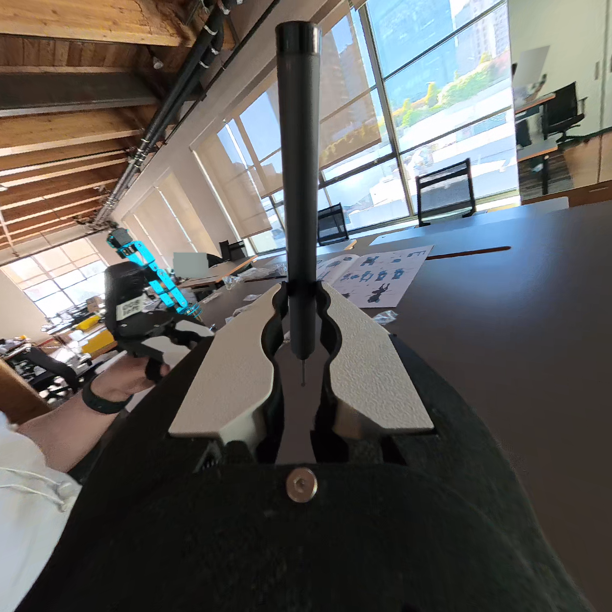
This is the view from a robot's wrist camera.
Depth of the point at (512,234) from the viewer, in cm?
Around 52.6 cm
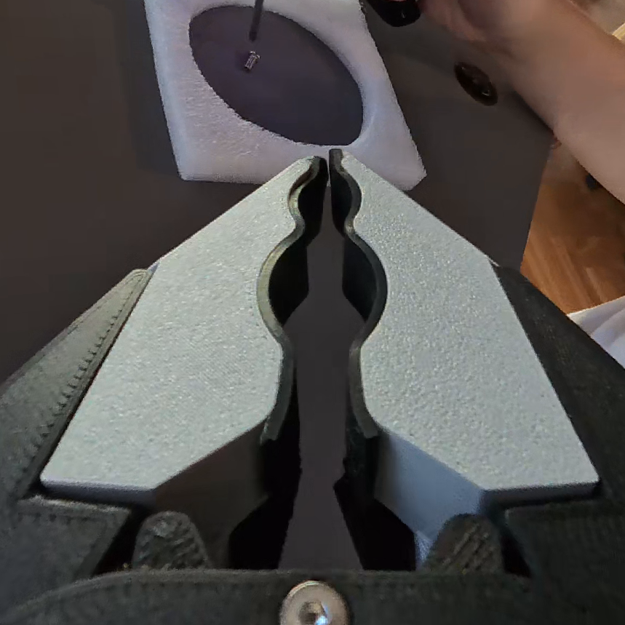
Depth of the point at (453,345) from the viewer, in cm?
Around 8.3 cm
